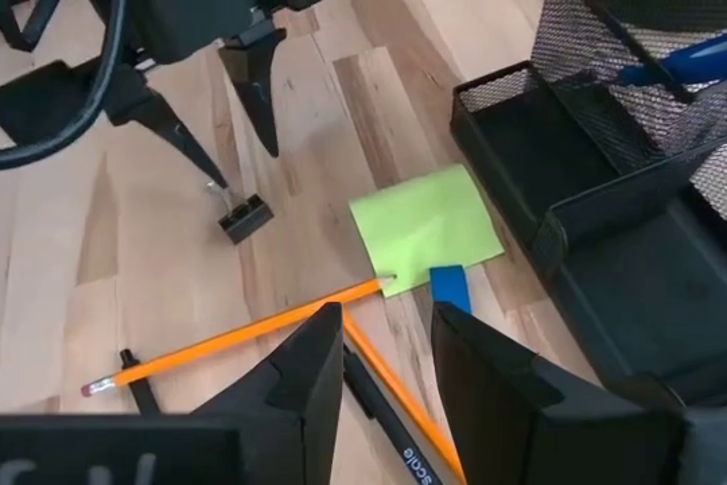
[request] Could you estimate how far the organizer located at (632, 194) is from the camera in m? Roughly is fine. Return JSON.
[reply] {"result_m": 0.23}
[request] At what distance from the camera does the small blue block located at (448, 287) appear in m? Roughly is fine. Return JSON.
[reply] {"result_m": 0.25}
[request] how far up or down should you move the gripper, in its own frame, to line up on the orange pencil located at (428, 426) in m? Roughly is fine. Return JSON. Use signs: + is up.
[reply] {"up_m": -0.11}
